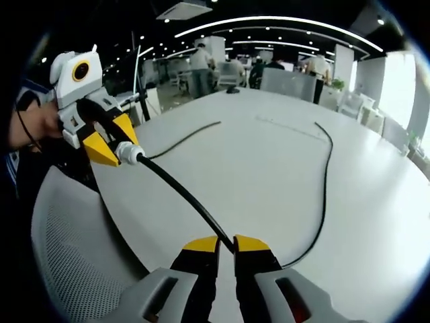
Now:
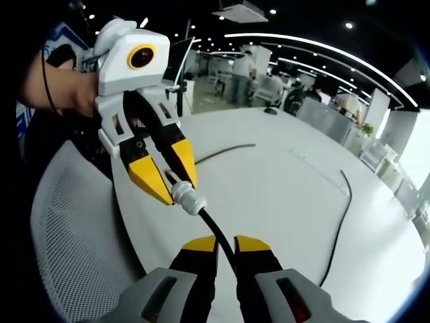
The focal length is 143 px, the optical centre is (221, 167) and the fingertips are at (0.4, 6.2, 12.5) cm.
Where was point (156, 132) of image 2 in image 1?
[102, 117]
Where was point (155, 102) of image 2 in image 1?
[99, 99]
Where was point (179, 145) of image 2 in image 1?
[119, 118]
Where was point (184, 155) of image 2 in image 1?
[123, 124]
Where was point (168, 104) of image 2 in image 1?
[109, 97]
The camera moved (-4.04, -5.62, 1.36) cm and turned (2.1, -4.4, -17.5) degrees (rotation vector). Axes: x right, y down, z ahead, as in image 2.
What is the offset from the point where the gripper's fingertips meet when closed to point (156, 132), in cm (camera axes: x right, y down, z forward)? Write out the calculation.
Same point in image 1: (102, 117)
Lens distortion: too large to triangulate
Depth by eye ≈ 13.1 cm
Right of the camera ≈ -6.6 cm
Down from the camera ≈ -3.5 cm
From the fingertips = (right, down, depth) - fingertips = (-6.6, -3.5, 13.1) - (0.4, 6.2, 12.5) = (-7.0, -9.7, 0.6) cm
If I closed now, would that point be between the fingertips? no
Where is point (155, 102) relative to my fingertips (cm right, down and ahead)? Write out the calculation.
Same point in image 1: (99, 99)
Lens distortion: too large to triangulate
Depth by eye ≈ 13.1 cm
Right of the camera ≈ -7.2 cm
Down from the camera ≈ -7.0 cm
From the fingertips = (right, down, depth) - fingertips = (-7.2, -7.0, 13.1) - (0.4, 6.2, 12.5) = (-7.6, -13.2, 0.6) cm
If I closed now, would that point be between the fingertips? no
